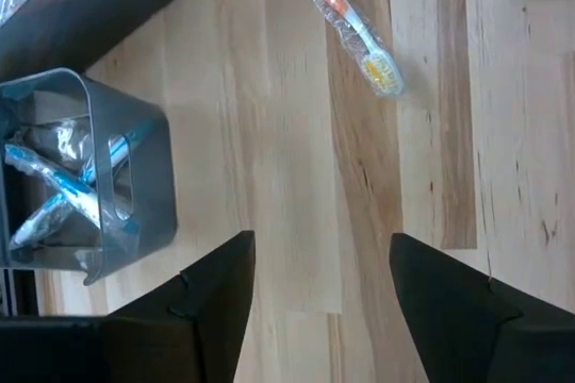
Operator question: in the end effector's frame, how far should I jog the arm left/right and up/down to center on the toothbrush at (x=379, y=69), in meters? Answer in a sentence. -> To center the toothbrush at (x=379, y=69) on the tool axis, the gripper moves 0.045m to the right and 0.056m up.
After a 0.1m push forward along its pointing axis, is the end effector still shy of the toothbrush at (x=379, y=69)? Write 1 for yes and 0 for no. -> 1
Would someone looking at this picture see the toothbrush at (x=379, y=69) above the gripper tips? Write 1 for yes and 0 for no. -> 1.
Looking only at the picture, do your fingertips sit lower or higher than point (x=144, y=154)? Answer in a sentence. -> In the picture, the fingertips appear lower than point (x=144, y=154).
